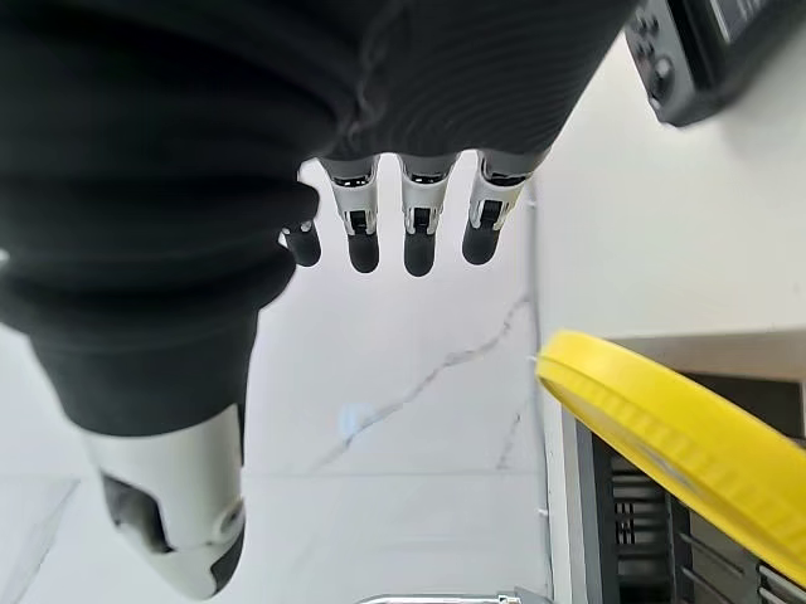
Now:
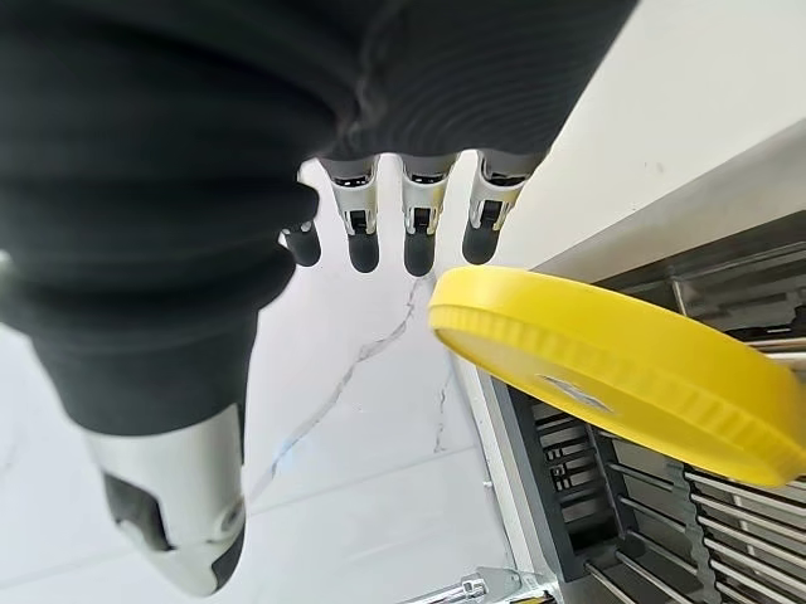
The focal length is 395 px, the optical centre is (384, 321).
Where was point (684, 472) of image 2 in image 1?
[758, 565]
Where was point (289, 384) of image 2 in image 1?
[376, 370]
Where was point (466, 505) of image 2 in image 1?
[517, 526]
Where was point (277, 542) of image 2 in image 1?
[337, 506]
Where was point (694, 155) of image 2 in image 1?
out of view
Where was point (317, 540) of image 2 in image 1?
[372, 514]
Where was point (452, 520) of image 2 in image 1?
[500, 536]
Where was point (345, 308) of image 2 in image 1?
[441, 314]
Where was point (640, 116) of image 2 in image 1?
[793, 216]
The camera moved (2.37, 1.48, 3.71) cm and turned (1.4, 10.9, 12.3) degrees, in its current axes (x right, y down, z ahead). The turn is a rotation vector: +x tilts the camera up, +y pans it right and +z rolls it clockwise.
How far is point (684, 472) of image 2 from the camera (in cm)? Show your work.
Match in image 1: (758, 565)
Lens distortion: small
Without the rotation = (758, 565) rotated by (-1.4, -10.9, -12.3) degrees = (675, 474)
Parallax in x = 675 − 684 = -9 px, too small to triangulate
Depth by eye ≈ 30.7 cm
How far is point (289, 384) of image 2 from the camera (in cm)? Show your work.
Match in image 1: (376, 370)
Lens distortion: small
Without the rotation = (376, 370) rotated by (-1.4, -10.9, -12.3) degrees = (312, 390)
Parallax in x = 312 − 289 = 23 px
Pixels from centre = 312 − 384 = -72 px
Depth = (focal length × move right − pixels from centre × move ahead) / parallax = (395 × 2.37 − (-72) × 3.71) / 23 = (936.15 − (-267.12)) / 23 = 1203.27 / 23 = 52.3 cm
